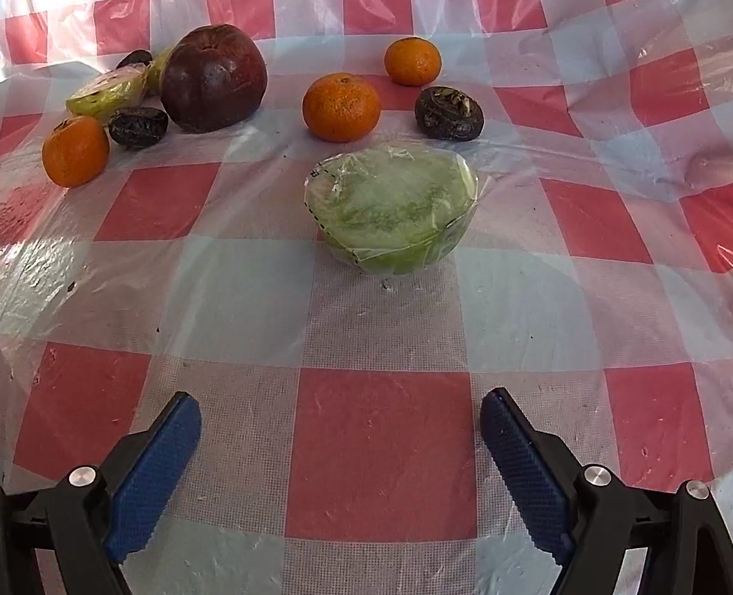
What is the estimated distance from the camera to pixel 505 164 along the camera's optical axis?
0.195 meters

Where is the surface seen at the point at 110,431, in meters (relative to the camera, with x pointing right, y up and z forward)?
(-0.088, -0.047, 0.108)

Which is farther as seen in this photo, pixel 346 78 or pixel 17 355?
pixel 346 78

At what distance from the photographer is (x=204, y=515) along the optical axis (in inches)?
3.83

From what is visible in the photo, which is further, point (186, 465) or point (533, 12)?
point (533, 12)

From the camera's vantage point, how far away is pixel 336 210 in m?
0.126

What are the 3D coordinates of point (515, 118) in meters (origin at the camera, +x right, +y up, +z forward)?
(0.101, 0.118, 0.227)

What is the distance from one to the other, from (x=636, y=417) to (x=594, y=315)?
4.6 centimetres

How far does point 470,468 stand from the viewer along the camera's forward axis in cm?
11.0

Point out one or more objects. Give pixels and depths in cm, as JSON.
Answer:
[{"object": "counter", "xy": [625, 317], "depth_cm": 14.3}]

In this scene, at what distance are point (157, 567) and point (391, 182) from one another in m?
0.148

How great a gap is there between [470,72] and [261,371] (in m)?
0.263

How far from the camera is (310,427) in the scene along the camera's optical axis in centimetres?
11.6

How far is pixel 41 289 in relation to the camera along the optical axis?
0.139 m

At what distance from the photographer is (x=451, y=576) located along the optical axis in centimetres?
9.1

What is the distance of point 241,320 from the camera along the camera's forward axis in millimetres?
136

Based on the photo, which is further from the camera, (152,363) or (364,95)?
(364,95)

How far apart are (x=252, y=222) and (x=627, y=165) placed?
239mm
